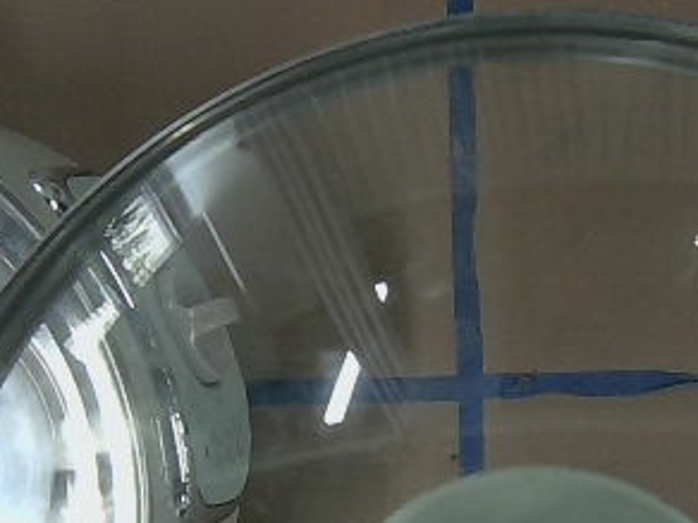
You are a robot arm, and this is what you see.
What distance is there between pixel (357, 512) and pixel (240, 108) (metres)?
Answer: 0.248
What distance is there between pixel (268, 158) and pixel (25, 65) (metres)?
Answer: 0.253
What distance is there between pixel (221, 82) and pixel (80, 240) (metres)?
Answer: 0.236
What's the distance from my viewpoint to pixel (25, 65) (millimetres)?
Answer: 447
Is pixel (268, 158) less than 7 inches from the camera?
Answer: no
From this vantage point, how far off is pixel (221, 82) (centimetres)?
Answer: 44.0
